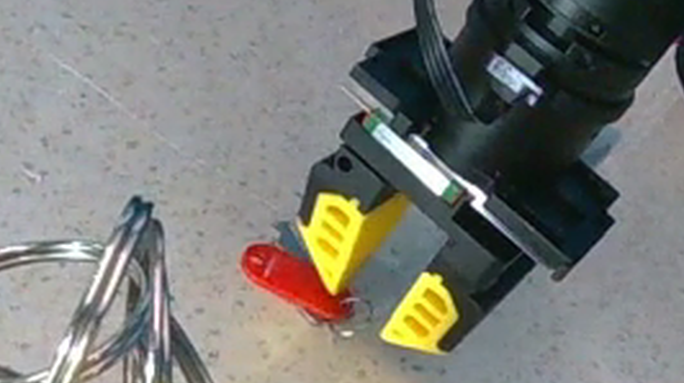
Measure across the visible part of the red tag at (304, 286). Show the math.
Physical size ≈ 4.9 cm
Edge pixels: (244, 252), (351, 313)
Size in the image = √((351 - 244)² + (313 - 252)²) = 123 px
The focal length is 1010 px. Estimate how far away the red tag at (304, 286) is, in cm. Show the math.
Depth = focal length × physical size / size in the image = 1010 × 4.9 / 123 = 40.2 cm
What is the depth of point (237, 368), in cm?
36.0
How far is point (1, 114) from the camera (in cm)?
38.9
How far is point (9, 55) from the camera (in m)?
0.413
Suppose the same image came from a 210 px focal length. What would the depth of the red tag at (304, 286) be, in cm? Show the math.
Depth = focal length × physical size / size in the image = 210 × 4.9 / 123 = 8.4 cm
